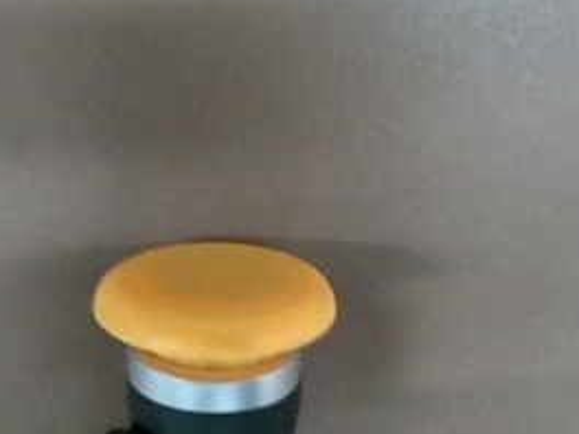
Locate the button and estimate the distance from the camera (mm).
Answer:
[211,334], 130 mm

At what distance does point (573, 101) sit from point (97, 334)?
95mm

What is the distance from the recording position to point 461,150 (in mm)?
151

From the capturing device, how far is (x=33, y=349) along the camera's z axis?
15.8cm

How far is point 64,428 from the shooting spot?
16.2cm

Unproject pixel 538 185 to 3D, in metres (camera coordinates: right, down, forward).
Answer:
(0.044, -0.006, 0.153)

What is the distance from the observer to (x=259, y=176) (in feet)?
0.498

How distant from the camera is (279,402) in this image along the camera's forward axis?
13.9 cm

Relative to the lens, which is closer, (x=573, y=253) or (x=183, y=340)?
(x=183, y=340)

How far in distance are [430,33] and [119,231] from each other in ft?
0.213

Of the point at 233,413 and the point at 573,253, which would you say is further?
the point at 573,253

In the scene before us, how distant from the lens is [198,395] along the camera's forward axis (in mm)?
133

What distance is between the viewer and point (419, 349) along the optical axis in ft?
0.525

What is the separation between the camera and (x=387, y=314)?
0.520ft

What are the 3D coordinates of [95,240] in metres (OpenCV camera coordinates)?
(-0.036, 0.004, 0.154)

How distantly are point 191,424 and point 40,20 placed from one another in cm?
7.3

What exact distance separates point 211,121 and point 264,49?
0.61 inches
